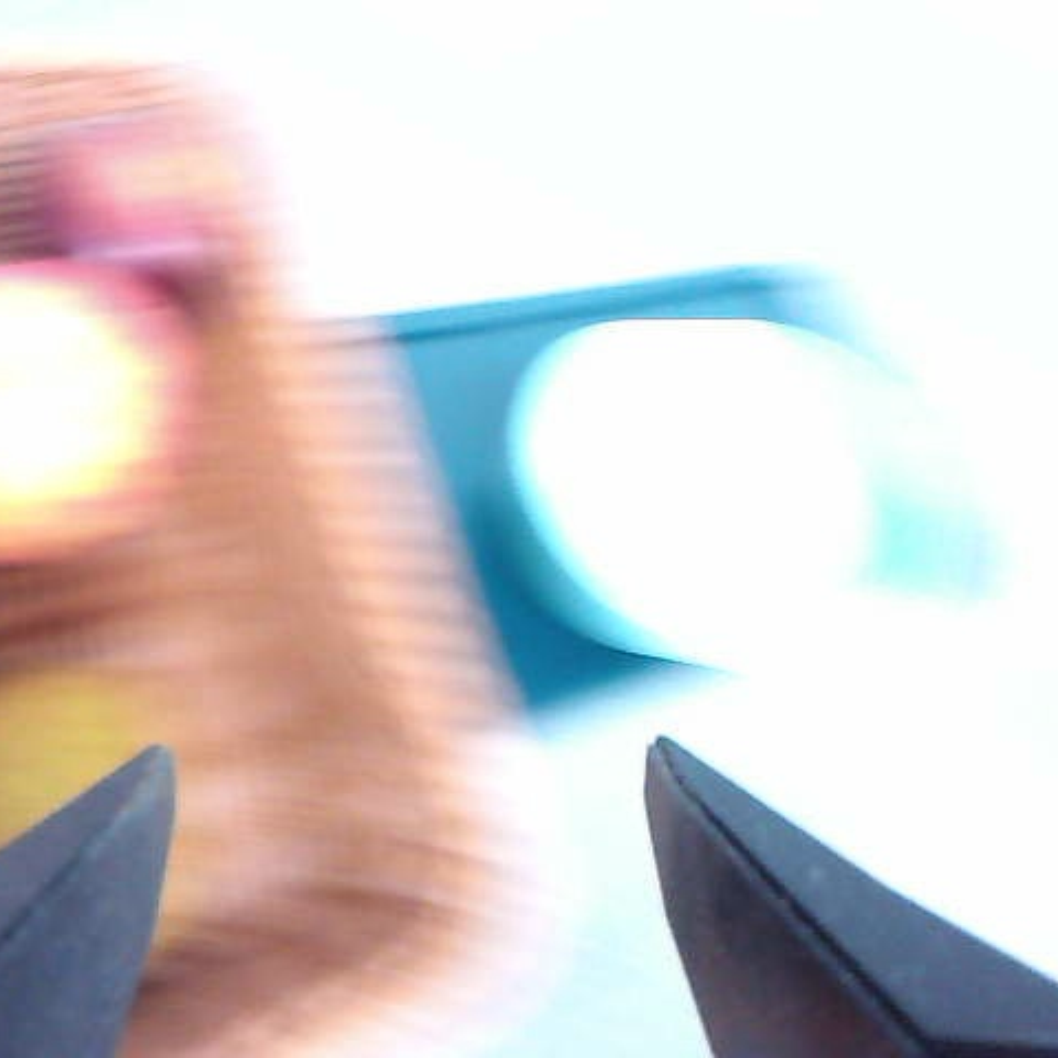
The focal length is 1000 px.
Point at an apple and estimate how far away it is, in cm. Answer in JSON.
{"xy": [3, 406], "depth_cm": 22.8}
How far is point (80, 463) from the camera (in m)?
0.236
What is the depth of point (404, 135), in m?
0.414
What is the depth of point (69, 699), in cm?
22.9
